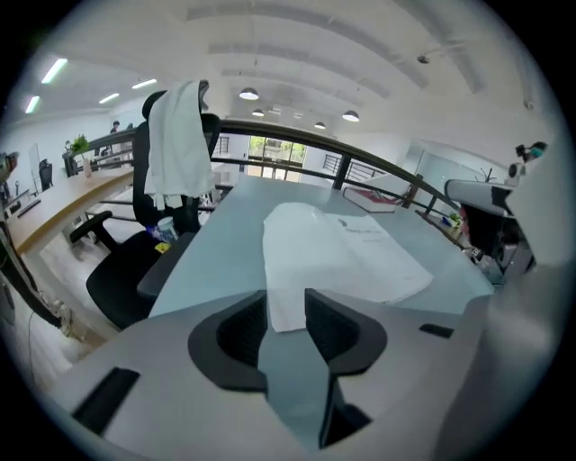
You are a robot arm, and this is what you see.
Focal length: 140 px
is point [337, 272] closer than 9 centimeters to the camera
No.
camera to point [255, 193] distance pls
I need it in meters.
It's roughly 0.449 meters from the lens.
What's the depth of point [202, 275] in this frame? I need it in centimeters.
Somewhere near 16.3 centimeters.
